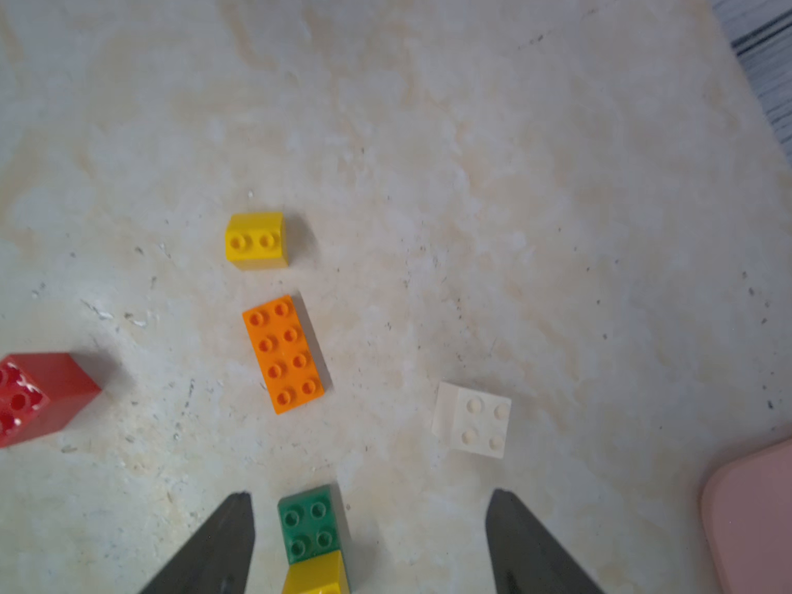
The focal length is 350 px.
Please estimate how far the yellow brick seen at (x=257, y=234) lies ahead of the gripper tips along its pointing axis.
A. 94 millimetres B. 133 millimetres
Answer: B. 133 millimetres
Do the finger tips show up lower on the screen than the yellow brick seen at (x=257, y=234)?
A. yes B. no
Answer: A. yes
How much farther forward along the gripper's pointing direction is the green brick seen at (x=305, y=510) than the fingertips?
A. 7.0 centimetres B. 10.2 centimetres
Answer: A. 7.0 centimetres
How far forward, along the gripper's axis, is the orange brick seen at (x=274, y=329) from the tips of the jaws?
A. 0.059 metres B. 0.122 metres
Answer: B. 0.122 metres
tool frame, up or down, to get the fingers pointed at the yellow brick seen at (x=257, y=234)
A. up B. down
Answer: A. up
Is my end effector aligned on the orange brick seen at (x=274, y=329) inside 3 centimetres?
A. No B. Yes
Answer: A. No
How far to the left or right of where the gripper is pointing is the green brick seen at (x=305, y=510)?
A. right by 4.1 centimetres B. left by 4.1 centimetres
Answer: B. left by 4.1 centimetres
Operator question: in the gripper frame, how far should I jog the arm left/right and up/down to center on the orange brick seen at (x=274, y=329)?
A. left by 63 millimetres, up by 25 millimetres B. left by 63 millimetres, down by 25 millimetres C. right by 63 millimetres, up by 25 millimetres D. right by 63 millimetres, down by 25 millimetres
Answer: B. left by 63 millimetres, down by 25 millimetres
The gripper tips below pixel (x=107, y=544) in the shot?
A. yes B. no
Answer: B. no
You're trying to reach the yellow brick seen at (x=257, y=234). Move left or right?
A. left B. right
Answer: A. left
